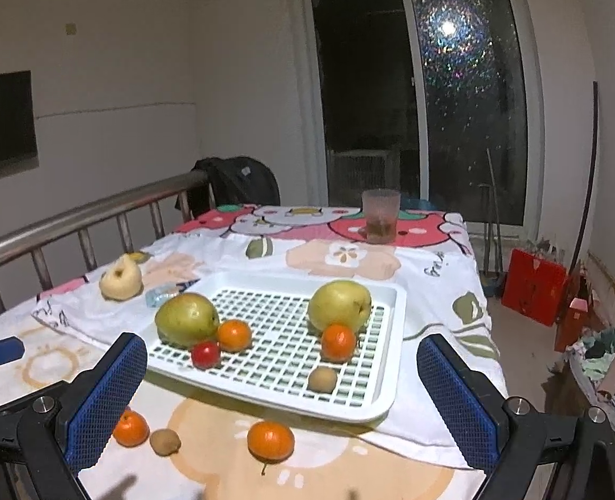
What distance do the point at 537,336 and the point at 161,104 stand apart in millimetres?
2797

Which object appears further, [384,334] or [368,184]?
[368,184]

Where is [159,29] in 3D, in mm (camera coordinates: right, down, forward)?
(-1066, -1654, 1829)

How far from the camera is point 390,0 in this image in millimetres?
1664

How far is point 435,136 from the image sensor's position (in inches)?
74.86

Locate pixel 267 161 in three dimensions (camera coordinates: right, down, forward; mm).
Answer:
(-287, -644, 2307)

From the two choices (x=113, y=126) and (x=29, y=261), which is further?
(x=113, y=126)

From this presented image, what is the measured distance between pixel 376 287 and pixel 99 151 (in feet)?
6.24

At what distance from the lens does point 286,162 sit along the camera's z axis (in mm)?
2250

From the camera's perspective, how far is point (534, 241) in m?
1.71

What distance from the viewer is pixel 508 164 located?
5.777 feet

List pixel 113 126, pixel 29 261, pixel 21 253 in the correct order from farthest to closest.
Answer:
pixel 113 126
pixel 29 261
pixel 21 253

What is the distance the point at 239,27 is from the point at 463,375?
8.518 ft

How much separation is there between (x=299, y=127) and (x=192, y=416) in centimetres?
209.3

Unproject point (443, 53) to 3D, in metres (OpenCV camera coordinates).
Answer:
(0.896, -1.236, 1.668)

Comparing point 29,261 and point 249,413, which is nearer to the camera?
point 249,413

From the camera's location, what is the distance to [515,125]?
1647 millimetres

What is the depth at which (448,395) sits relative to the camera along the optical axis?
0.294ft

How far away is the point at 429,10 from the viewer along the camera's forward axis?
1.58 metres

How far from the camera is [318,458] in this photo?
23.8 centimetres

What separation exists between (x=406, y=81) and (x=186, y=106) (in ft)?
5.43

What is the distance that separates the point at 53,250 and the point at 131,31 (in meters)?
1.55

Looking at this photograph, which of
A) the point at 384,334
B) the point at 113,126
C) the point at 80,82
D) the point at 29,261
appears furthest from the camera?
the point at 113,126
